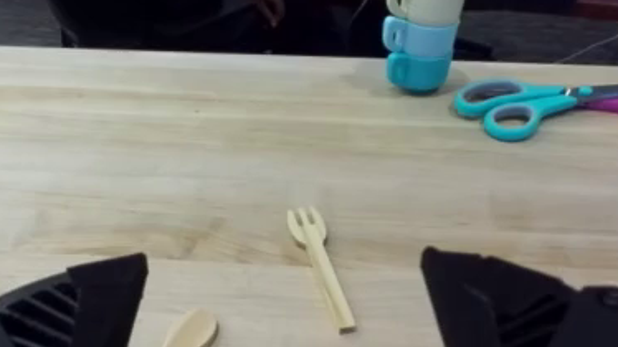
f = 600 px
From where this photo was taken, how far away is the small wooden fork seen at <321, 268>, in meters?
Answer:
around 0.394 meters
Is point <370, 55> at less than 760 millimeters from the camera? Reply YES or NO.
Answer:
NO
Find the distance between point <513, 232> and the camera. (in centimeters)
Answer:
around 43.5 centimeters
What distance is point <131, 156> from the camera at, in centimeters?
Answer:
around 49.7 centimeters
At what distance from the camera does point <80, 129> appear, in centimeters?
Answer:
around 52.8 centimeters
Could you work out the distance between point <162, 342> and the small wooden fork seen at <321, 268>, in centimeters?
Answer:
around 11.2 centimeters
